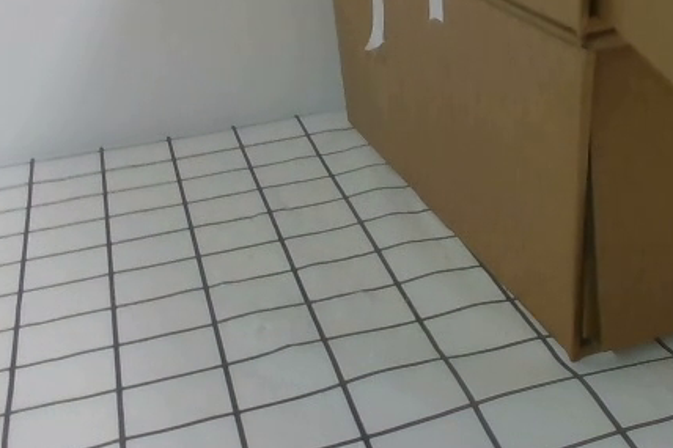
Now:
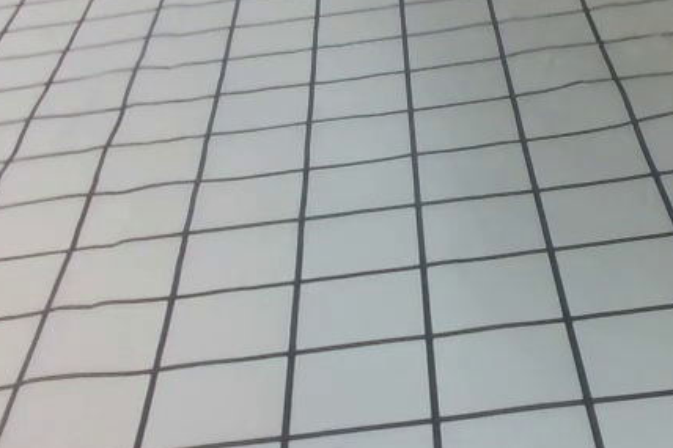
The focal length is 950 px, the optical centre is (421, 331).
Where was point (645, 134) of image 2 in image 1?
[353, 396]
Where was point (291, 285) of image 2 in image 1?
out of view
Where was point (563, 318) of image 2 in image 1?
out of view
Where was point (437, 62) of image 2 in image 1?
[148, 333]
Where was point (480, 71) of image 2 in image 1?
[192, 339]
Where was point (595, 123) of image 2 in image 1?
[306, 387]
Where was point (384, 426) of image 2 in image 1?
out of view
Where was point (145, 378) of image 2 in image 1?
out of view
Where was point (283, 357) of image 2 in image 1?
out of view
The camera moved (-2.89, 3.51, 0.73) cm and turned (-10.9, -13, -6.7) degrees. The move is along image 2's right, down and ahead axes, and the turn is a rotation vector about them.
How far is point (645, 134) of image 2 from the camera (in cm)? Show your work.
Same point in image 1: (353, 396)
Lens distortion: small
Corrected for the turn = (353, 396) rotated by (10.9, 13, 6.7) degrees = (574, 218)
Shift in y = 218 - 134 = 84 px
Pixels from centre = 218 - 331 = -113 px
Depth = (focal length × move down - pixels from centre × move ahead) / shift = (950 × 3.51 - (-113) × 0.73) / 84 = (3334.5 - (-82.49)) / 84 = 3416.99 / 84 = 40.7 cm
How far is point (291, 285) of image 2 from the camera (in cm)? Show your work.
Same point in image 1: out of view, so can't triangulate
Depth by eye ≈ 36.3 cm
